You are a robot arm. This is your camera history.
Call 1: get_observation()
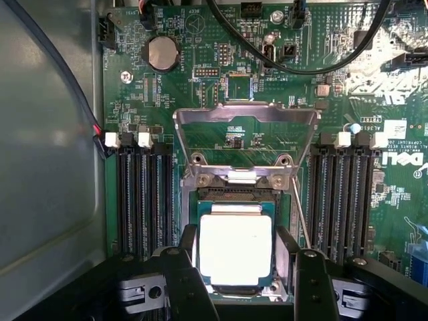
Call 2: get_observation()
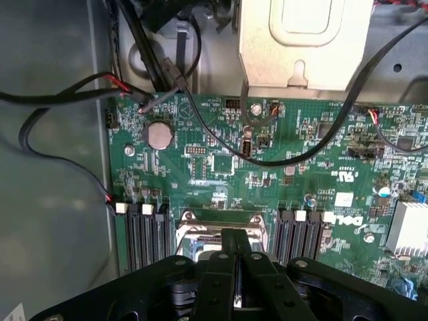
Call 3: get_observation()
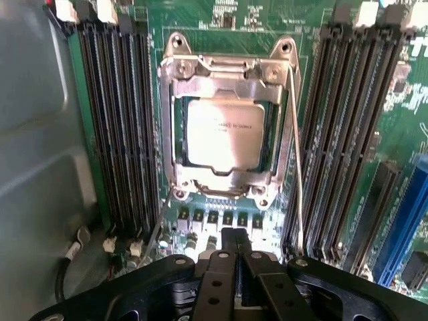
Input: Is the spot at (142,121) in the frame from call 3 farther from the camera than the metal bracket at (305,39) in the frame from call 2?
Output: yes
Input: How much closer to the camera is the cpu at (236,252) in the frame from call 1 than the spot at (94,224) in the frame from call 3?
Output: 0.059 meters
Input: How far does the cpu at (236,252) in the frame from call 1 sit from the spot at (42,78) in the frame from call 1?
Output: 0.129 meters
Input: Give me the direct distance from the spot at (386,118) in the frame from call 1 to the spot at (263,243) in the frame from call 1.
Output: 0.110 meters
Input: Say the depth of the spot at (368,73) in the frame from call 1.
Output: 0.161 meters
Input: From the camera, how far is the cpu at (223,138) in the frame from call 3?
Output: 0.152 meters
